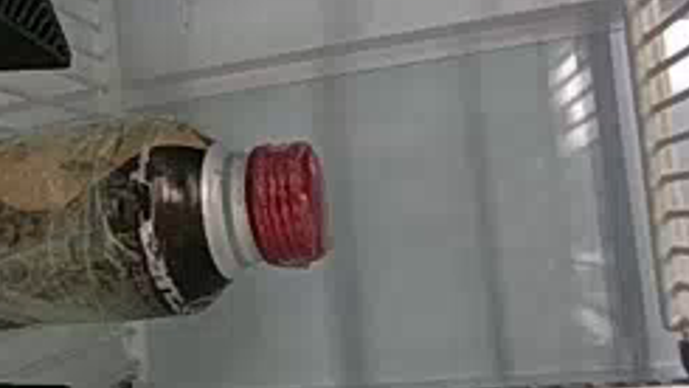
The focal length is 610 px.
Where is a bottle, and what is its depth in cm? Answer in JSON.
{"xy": [85, 223], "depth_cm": 17.4}
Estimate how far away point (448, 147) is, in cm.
33.4
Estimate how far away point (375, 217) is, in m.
0.34
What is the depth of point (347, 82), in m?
0.34
